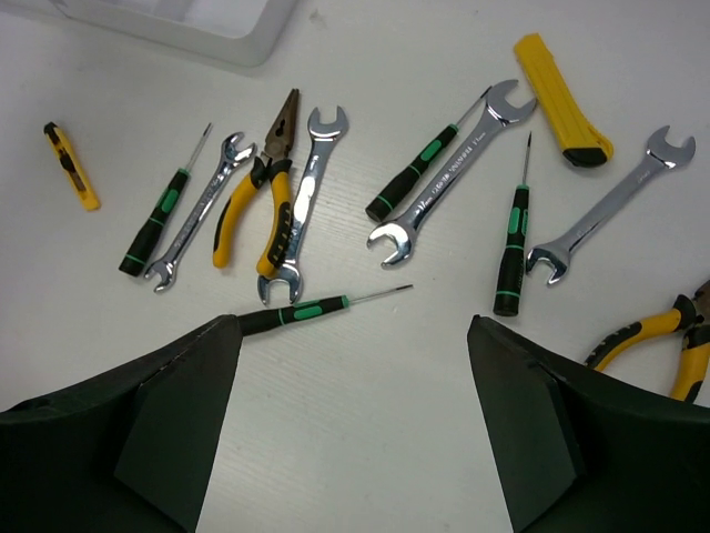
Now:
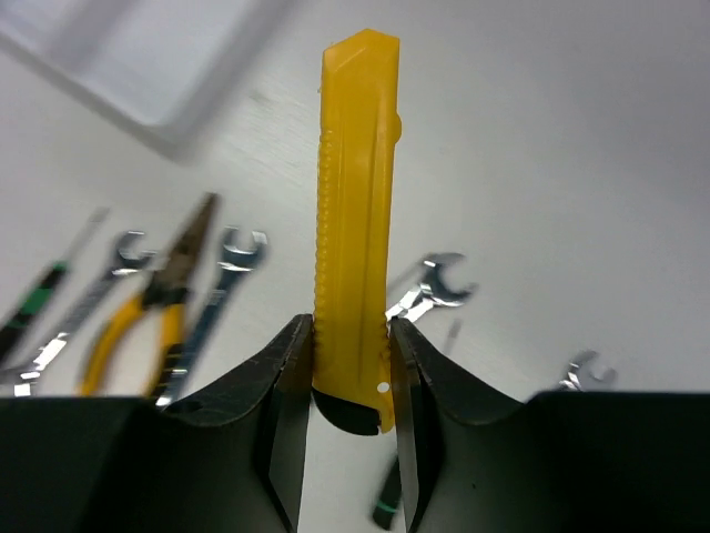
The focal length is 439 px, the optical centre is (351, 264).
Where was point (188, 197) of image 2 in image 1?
[274, 99]
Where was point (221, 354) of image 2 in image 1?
[326, 208]
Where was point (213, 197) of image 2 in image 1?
[297, 90]
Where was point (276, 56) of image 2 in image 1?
out of view
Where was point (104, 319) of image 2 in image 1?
[224, 204]
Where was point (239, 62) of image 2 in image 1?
out of view
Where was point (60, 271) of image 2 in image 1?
[186, 175]
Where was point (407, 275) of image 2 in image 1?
[470, 108]
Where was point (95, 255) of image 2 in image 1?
[209, 160]
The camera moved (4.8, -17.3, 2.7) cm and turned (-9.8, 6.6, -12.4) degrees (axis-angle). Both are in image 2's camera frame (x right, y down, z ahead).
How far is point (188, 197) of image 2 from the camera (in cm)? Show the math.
Same point in image 1: (274, 99)
Lens distortion: small
Corrected for the turn = (274, 99) rotated by (9.8, -6.6, 12.4) degrees = (262, -19)
Shift in y = -19 - 197 = -216 px
Pixels from centre = -19 - 264 = -283 px
Depth = (focal length * move down - pixels from centre * move ahead) / shift = (439 * (-17.3) - (-283) * 2.7) / (-216) = (-7594.7 - (-764.1)) / (-216) = -6830.6 / (-216) = 31.6 cm
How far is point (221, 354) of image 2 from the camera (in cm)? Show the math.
Same point in image 1: (326, 208)
Lens distortion: small
Corrected for the turn = (326, 208) rotated by (9.8, -6.6, 12.4) degrees = (295, 119)
Shift in y = 119 - 354 = -235 px
Pixels from centre = 119 - 264 = -145 px
Depth = (focal length * move down - pixels from centre * move ahead) / shift = (439 * (-17.3) - (-145) * 2.7) / (-235) = (-7594.7 - (-391.5)) / (-235) = -7203.2 / (-235) = 30.7 cm
